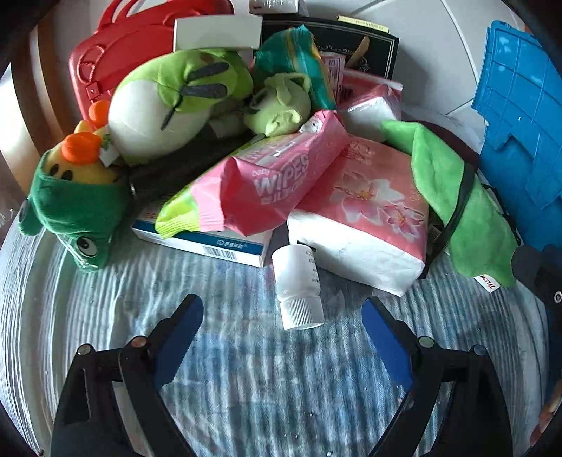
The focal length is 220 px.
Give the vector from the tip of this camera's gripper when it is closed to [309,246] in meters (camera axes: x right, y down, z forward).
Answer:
(0.019, -0.029, 0.008)

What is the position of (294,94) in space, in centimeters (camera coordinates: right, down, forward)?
(1.3, -12.5, 16.0)

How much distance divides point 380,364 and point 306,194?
0.394 ft

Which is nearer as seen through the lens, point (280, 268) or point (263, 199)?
point (263, 199)

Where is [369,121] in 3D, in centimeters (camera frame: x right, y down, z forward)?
(8.9, -11.5, 17.9)

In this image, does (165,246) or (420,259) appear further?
(165,246)

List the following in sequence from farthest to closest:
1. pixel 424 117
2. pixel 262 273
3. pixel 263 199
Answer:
pixel 424 117 > pixel 262 273 > pixel 263 199

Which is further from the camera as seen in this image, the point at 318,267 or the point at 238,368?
the point at 318,267

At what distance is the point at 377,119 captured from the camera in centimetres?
17.4

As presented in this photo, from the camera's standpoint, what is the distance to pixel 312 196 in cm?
12.5

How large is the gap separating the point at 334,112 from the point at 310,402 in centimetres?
20.4

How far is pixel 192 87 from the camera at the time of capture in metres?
0.11

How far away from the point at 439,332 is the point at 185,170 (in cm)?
24.3

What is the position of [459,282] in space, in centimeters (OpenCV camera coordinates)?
(16.3, 4.1, 14.3)

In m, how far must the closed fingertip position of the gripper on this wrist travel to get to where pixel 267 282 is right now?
0.02

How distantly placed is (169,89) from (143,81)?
26 mm

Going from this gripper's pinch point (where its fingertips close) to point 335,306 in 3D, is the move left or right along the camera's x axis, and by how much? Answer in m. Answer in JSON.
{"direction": "right", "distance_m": 0.037}

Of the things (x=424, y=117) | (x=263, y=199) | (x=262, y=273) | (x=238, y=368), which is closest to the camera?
(x=263, y=199)

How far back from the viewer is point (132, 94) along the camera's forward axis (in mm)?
106

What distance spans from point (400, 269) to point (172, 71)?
0.661 feet

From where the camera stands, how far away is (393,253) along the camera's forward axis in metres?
0.11

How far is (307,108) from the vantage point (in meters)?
0.17

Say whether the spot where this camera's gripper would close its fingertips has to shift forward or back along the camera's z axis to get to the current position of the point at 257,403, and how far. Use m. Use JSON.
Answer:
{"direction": "back", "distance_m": 0.030}

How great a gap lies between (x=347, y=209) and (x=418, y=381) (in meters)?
0.10

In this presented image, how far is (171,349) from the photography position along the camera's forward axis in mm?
71

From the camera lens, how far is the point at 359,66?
0.29 metres

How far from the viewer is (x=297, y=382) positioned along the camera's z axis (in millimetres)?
108
